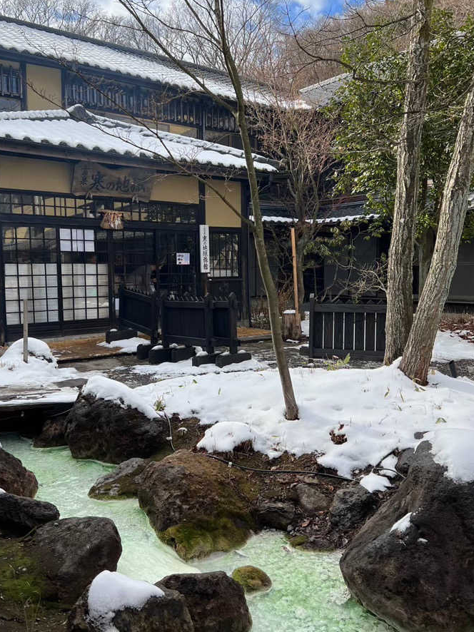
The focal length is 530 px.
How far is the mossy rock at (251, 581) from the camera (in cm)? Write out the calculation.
Edge pixels: (232, 578), (270, 578)
Actual size ~ 25.9 cm
Size in pixels = 270 - 232 = 38 px
Distance = focal length * actual size / size in pixels = 530 * 25.9 / 38 = 361.2 cm
